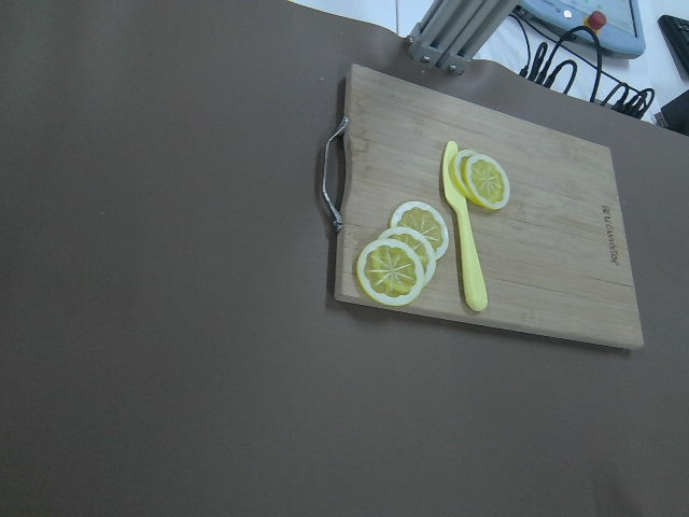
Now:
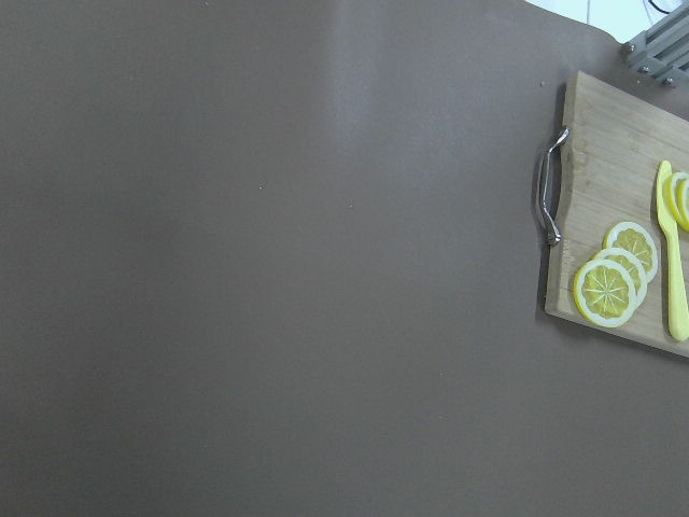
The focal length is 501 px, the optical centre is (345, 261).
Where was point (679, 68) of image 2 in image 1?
[457, 54]
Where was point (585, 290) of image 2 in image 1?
[368, 271]
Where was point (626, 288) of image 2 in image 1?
[412, 265]
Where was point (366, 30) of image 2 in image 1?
[119, 39]
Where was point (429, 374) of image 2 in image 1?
[202, 379]
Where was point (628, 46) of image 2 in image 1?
[408, 39]
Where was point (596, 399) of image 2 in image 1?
[399, 380]
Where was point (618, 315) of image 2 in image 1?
[406, 292]
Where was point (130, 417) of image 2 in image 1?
out of view
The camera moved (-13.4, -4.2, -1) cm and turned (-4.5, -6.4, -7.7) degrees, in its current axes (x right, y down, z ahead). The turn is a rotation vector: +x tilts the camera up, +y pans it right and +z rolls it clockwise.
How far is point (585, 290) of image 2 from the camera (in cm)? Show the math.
In image 1: (368, 271)
Lens distortion: small
With the camera's turn undone = (368, 271) rotated by (4.5, 6.4, 7.7) degrees = (426, 238)
Parallax in x = 426 - 585 = -159 px
Pixels from centre = 426 - 345 = 81 px
Depth = (focal length * move right - pixels from centre * move ahead) / parallax = (501 * (-13.4) - 81 * (-1)) / (-159) = (-6713.4 - (-81)) / (-159) = -6632.4 / (-159) = 41.7 cm
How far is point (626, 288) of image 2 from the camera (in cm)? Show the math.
In image 1: (412, 265)
Lens distortion: small
With the camera's turn undone = (412, 265) rotated by (4.5, 6.4, 7.7) degrees = (472, 238)
Parallax in x = 472 - 626 = -154 px
Pixels from centre = 472 - 345 = 127 px
Depth = (focal length * move right - pixels from centre * move ahead) / parallax = (501 * (-13.4) - 127 * (-1)) / (-154) = (-6713.4 - (-127)) / (-154) = -6586.4 / (-154) = 42.8 cm
